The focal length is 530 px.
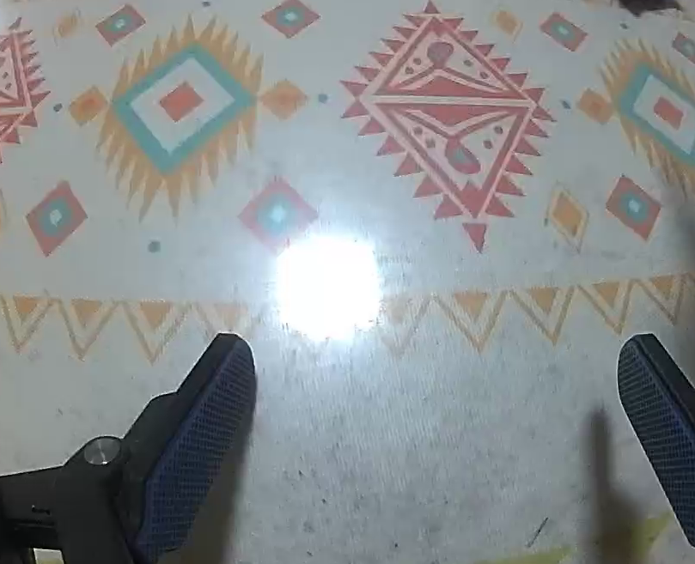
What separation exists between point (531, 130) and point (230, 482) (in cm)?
14.3

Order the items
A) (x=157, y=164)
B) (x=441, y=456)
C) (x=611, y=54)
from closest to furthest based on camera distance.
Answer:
(x=441, y=456)
(x=157, y=164)
(x=611, y=54)

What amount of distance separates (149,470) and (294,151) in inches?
4.21

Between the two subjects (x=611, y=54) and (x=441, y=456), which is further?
(x=611, y=54)

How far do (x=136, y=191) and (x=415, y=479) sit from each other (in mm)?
111

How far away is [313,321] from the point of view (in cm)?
13.6

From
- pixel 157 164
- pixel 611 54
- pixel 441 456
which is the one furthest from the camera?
pixel 611 54

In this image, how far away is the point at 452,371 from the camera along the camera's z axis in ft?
0.43

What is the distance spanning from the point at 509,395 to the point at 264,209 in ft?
0.28

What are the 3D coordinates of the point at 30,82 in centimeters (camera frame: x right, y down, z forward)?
(-12.6, -6.9, 16.7)

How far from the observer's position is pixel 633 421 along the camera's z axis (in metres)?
0.10

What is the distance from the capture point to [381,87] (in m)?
0.17

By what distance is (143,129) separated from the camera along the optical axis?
0.523 feet

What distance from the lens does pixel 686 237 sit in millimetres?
150

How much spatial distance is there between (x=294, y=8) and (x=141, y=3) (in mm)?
67

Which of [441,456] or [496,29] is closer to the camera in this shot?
[441,456]

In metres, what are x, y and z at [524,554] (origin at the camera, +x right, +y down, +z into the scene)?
(0.039, 0.068, 0.112)

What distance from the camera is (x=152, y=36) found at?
17.7cm

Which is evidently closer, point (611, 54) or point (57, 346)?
point (57, 346)

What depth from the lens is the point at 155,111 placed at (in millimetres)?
162

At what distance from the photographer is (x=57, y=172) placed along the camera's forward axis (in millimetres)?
151

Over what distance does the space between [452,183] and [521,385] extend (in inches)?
2.51

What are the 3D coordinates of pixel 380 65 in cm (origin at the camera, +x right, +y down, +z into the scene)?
(1.0, -7.6, 17.4)
